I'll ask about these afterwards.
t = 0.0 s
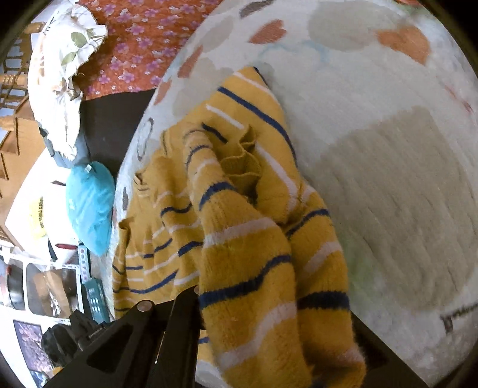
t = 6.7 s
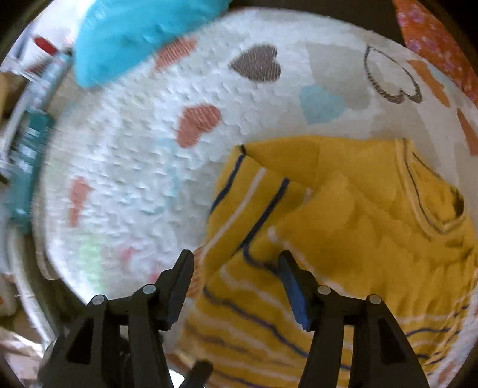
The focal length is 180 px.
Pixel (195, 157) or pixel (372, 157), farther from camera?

Measured from the camera, the farther of pixel (195, 157) and pixel (372, 157) is pixel (195, 157).

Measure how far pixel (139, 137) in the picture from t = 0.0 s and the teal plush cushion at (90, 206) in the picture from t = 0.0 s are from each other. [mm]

The real-world distance between pixel (139, 137) in the picture from t = 0.0 s and the teal plush cushion at (90, 206) in the picture from t = 0.0 s is approximately 335 mm.

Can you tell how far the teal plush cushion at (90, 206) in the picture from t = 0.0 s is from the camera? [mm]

Measured from the camera, the teal plush cushion at (90, 206) in the picture from t = 0.0 s is 508 mm away.

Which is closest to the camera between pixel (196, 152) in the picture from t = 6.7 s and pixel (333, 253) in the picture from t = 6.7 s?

Comparing pixel (196, 152) in the picture from t = 6.7 s and pixel (333, 253) in the picture from t = 6.7 s, the smaller distance from the camera belongs to pixel (333, 253) in the picture from t = 6.7 s.

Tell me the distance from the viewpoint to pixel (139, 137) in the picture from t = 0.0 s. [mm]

Measured from the camera, pixel (139, 137) in the picture from t = 0.0 s is 423 mm away.

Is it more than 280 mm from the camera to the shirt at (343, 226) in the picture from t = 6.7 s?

Nope

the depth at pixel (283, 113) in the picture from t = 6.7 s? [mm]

Seen from the camera, pixel (283, 113) in the picture from t = 6.7 s lies at a depth of 172 mm.

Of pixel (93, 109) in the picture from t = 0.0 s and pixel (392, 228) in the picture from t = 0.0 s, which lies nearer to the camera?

Of pixel (93, 109) in the picture from t = 0.0 s and pixel (392, 228) in the picture from t = 0.0 s, the camera is closer to pixel (392, 228) in the picture from t = 0.0 s.

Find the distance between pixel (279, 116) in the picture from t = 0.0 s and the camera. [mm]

From the lens, pixel (279, 116) in the picture from t = 0.0 s is about 118 mm away.

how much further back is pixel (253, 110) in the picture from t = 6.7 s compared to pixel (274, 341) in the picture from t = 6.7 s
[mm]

Along the optical axis, pixel (253, 110) in the picture from t = 6.7 s lies beyond pixel (274, 341) in the picture from t = 6.7 s by 71 mm.

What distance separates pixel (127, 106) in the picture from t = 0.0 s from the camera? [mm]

In camera coordinates, pixel (127, 106) in the picture from t = 0.0 s has a depth of 428 mm.

